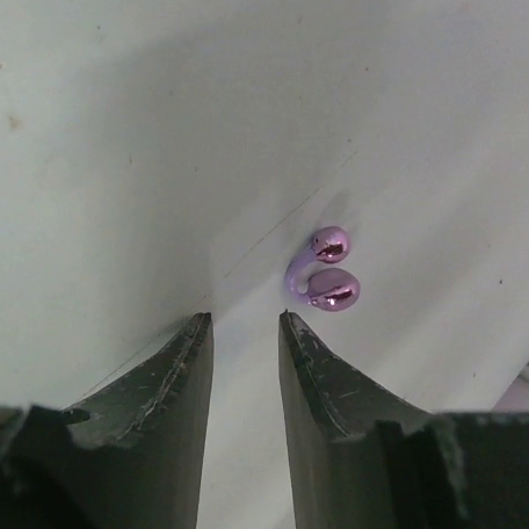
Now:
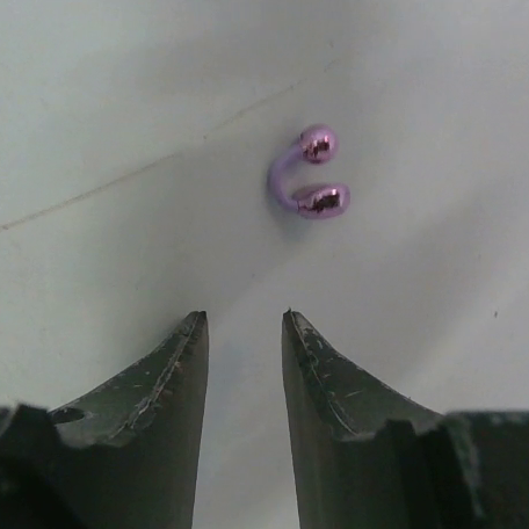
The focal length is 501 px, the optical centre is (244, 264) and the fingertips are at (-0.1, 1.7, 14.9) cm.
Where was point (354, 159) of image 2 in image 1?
[364, 250]
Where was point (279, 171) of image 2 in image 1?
[293, 271]
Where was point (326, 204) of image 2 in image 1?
[339, 297]
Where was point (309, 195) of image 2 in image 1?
[322, 293]
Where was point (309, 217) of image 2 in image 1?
[323, 308]
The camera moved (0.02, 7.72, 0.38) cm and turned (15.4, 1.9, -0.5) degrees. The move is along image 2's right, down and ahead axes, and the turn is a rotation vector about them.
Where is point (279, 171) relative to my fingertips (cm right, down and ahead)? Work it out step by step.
Same point in image 1: (293, 271)
Lens distortion: small
Without the rotation = (293, 271) rotated by (-15.4, -1.9, 0.5) degrees = (277, 410)
Disparity in y = 410 - 171 = 239 px
Pixels from centre = 410 - 264 = 146 px
Depth = (focal length * move down - pixels from centre * move ahead) / disparity = (501 * 7.72 - 146 * 0.38) / 239 = (3867.72 - 55.48) / 239 = 3812.24 / 239 = 16.0 cm
Right of the camera = (x - centre x) * depth / focal length = (279 - 244) * 16.0 / 501 = 1.1 cm
Down from the camera = (y - centre y) * depth / focal length = (171 - 264) * 16.0 / 501 = -3.0 cm
From the fingertips = (right, down, depth) - fingertips = (1.1, -3.0, 16.0) - (-0.1, 1.7, 14.9) = (1.2, -4.7, 1.1) cm
Between the fingers? no
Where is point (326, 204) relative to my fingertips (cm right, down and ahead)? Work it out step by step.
Same point in image 1: (339, 297)
Lens distortion: small
Without the rotation = (339, 297) rotated by (-15.4, -1.9, 0.5) degrees = (326, 438)
Disparity in y = 438 - 204 = 234 px
Pixels from centre = 438 - 264 = 174 px
Depth = (focal length * move down - pixels from centre * move ahead) / disparity = (501 * 7.72 - 174 * 0.38) / 234 = (3867.72 - 66.12) / 234 = 3801.6 / 234 = 16.2 cm
Right of the camera = (x - centre x) * depth / focal length = (326 - 244) * 16.2 / 501 = 2.7 cm
Down from the camera = (y - centre y) * depth / focal length = (204 - 264) * 16.2 / 501 = -1.9 cm
From the fingertips = (right, down, depth) - fingertips = (2.7, -1.9, 16.2) - (-0.1, 1.7, 14.9) = (2.8, -3.6, 1.3) cm
Between the fingers? no
